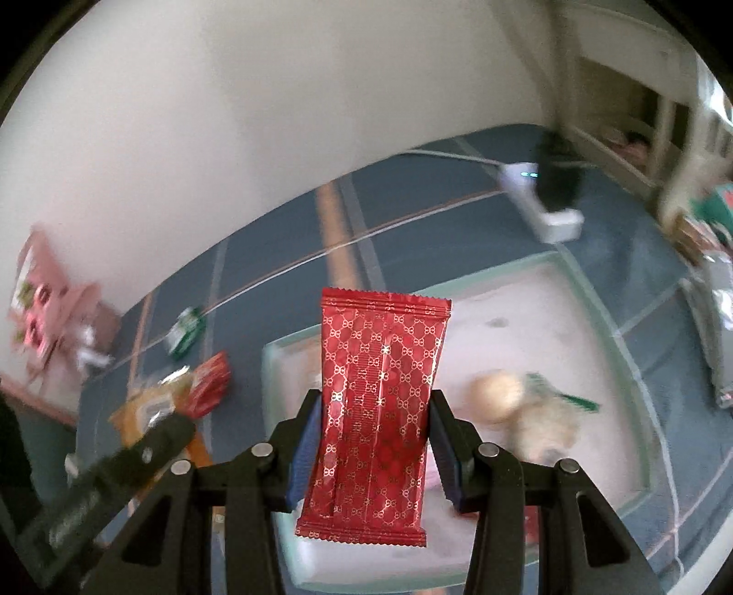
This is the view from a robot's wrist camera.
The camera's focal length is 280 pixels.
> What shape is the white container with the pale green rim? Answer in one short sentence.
It is rectangular with rounded corners.
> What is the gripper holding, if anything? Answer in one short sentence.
The gripper is holding a shiny red packet with a pale pattern on it.
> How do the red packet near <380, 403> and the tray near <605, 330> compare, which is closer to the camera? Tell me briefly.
That's the red packet.
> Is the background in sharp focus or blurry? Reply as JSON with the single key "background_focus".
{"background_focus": "blurry"}
